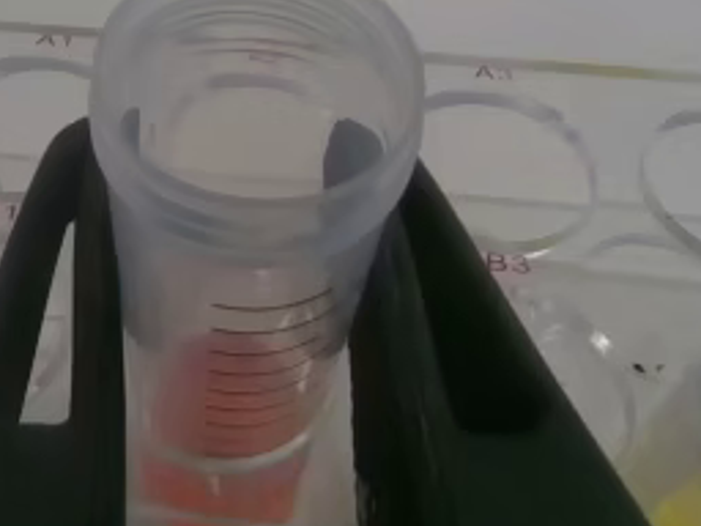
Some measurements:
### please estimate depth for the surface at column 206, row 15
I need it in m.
0.112m, roughly.

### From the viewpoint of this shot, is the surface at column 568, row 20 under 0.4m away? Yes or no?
Yes.

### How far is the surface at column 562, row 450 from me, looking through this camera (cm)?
It's about 8.4cm away.

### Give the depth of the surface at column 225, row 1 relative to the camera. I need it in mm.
I'd estimate 112mm.

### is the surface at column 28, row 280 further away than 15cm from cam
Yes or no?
No.

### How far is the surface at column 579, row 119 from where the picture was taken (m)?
I'd estimate 0.244m.

